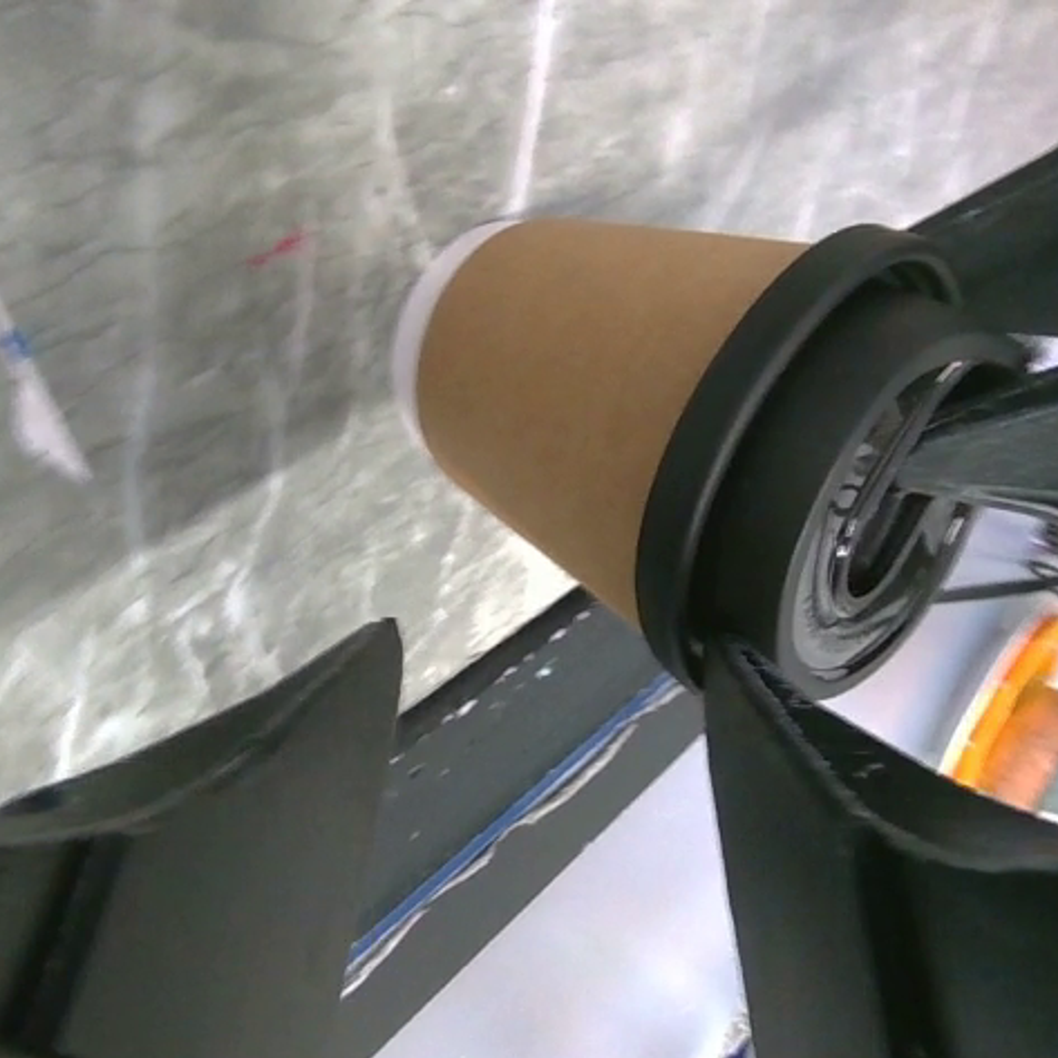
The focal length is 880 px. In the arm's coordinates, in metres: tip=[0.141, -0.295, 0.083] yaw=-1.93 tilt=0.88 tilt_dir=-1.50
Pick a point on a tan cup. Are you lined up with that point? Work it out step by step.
Tan cup: pixel (558, 341)
Where the gripper would land if it went straight down: (312, 501)
Offset right in the image ≈ 0.021 m
Offset up in the image ≈ 0.044 m
Image right, in the arm's axes = (cos(yaw), sin(yaw)) = (cos(-1.93), sin(-1.93)) = (-0.352, -0.936)
Image up, in the arm's axes = (-sin(yaw), cos(yaw)) = (0.936, -0.352)
Move = offset right × image right + offset up × image up = 0.021 × (-0.352, -0.936) + 0.044 × (0.936, -0.352) = (0.034, -0.035) m
Goal = tip + move = (0.141, -0.295) + (0.034, -0.035) = (0.175, -0.330) m
Distance to move = √(0.034² + (-0.035)²) = 0.049 m
Lined up (within 0.02 m)? 0.049 ≥ 0.02, so no
